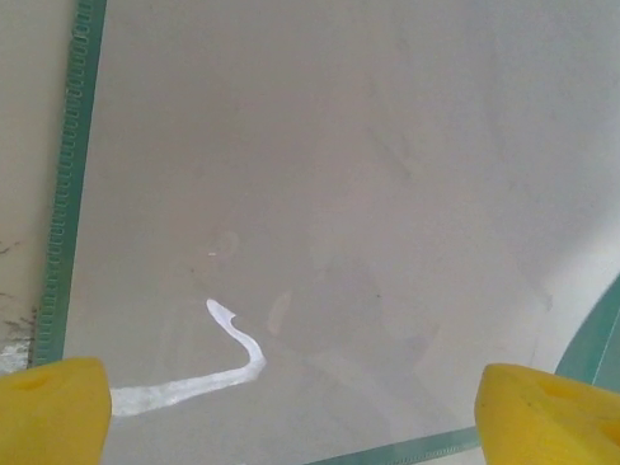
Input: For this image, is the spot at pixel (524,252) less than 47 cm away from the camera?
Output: yes
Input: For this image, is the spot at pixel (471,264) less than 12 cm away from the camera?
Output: no
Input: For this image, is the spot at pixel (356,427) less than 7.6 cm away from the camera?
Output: no
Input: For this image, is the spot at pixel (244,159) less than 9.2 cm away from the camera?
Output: no
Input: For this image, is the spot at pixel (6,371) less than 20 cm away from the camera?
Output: yes
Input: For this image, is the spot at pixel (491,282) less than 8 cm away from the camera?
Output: no
